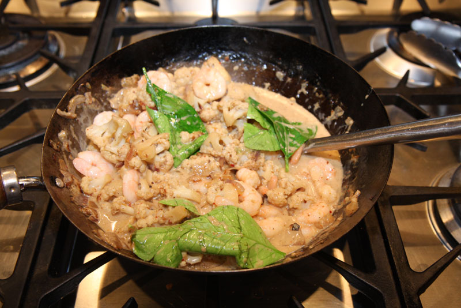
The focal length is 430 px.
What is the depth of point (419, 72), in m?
0.497
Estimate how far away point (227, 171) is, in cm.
40.2
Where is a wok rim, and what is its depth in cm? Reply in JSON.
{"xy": [245, 270], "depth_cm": 29.8}
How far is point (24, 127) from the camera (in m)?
0.454
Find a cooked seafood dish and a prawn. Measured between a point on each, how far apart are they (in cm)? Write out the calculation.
Cooked seafood dish: pixel (206, 170), depth: about 40.4 cm
Prawn: pixel (245, 199), depth: about 36.5 cm
Difference in the image plane: about 4.2 cm
Depth difference = 40.4 - 36.5 = 3.9 cm
Total distance = sqrt(difference in the image plane^2 + depth difference^2) = sqrt(4.2^2 + 3.9^2) = 5.7 cm
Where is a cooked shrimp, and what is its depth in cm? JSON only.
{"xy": [92, 164], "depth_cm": 39.3}
